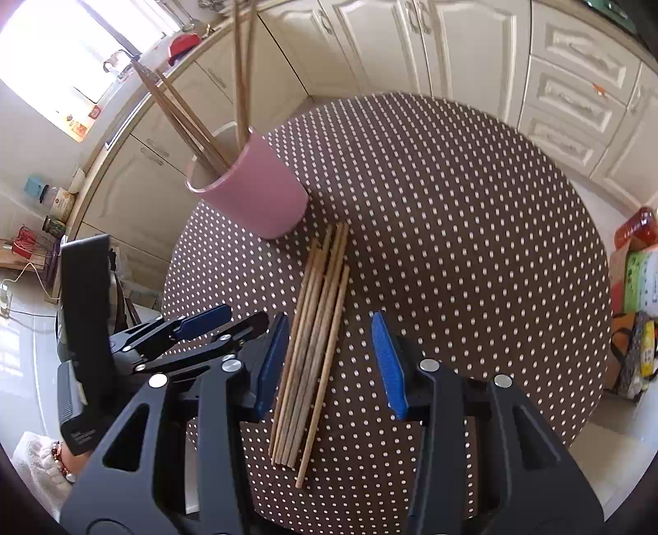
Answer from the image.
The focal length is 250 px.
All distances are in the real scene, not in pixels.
Q1. Now find how far the point at [302, 96] is from the point at [542, 244]. Reply in plain English.
A1. Around 1600 millimetres, point to point.

Q2. Distance of the point at [472, 333] from the lens? Reply in plain English.
A2. 182 millimetres, roughly.

Q3. Length of the straight line joining the point at [303, 250] and the point at [472, 333]? Reply in plain English.
A3. My estimate is 185 millimetres.

Q4. From the viewpoint of this shot, is the point at [534, 304] under 370 millimetres away?
A4. yes

Q5. From the camera, how far is the point at [303, 250]? Reply in plain English.
A5. It's roughly 268 millimetres from the lens.

Q6. how far is the point at [175, 273] from the point at [534, 304] in real life
Reply in plain English.
A6. I get 457 millimetres.

Q7. Ranking the point at [175, 273] and the point at [542, 244] by distance from the camera, which comes out farther? Reply in plain English.
A7. The point at [175, 273], it's more distant.

Q8. What's the depth of the point at [302, 96] in this frame? Reply in plain English.
A8. It's roughly 1380 millimetres from the lens.

